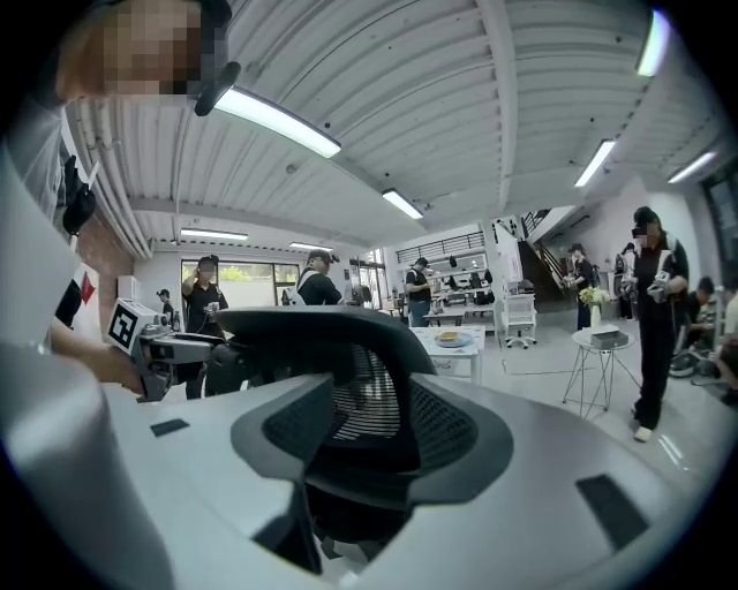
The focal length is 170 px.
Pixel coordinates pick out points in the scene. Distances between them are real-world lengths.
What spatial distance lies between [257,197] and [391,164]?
6.889ft

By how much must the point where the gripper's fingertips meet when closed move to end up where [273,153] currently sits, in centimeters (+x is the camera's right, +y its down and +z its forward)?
(-111.5, -164.9, 143.5)

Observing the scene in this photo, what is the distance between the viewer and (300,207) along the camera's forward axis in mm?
2881

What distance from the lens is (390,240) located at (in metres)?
4.891

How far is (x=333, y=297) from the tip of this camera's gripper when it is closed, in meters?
1.283

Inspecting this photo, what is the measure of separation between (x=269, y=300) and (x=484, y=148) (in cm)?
592.6

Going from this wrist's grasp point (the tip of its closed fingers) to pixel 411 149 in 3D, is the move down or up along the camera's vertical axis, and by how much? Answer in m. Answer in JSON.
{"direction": "up", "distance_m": 1.835}

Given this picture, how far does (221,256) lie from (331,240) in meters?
2.997

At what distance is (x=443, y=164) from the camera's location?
2080mm

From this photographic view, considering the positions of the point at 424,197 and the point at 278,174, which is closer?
the point at 278,174

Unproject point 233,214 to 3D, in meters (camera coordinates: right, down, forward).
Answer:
(-2.383, -1.334, 2.410)

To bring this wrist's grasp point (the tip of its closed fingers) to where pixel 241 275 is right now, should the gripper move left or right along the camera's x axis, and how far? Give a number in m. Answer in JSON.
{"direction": "left", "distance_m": 3.619}

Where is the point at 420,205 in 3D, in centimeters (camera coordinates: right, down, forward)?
(102.3, -179.0, 332.9)

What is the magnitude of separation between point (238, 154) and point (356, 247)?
388.8 cm

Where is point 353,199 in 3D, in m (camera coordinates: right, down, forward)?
(-0.316, -1.654, 2.908)

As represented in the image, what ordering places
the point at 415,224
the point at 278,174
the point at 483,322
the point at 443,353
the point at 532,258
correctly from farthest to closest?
the point at 532,258
the point at 415,224
the point at 483,322
the point at 278,174
the point at 443,353

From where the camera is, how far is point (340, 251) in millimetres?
5242

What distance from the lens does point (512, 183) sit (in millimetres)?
2406

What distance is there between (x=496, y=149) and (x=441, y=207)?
1860 mm

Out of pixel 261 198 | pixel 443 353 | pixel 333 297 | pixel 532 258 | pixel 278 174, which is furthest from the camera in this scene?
pixel 532 258

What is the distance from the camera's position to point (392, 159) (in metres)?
1.976

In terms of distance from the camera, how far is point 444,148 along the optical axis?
175.2 cm

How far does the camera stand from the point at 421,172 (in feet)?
7.465

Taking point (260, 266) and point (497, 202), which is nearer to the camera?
point (497, 202)

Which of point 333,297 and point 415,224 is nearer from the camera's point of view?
point 333,297

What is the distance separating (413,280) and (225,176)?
133.57 inches

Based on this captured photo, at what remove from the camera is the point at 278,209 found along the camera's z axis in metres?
2.759
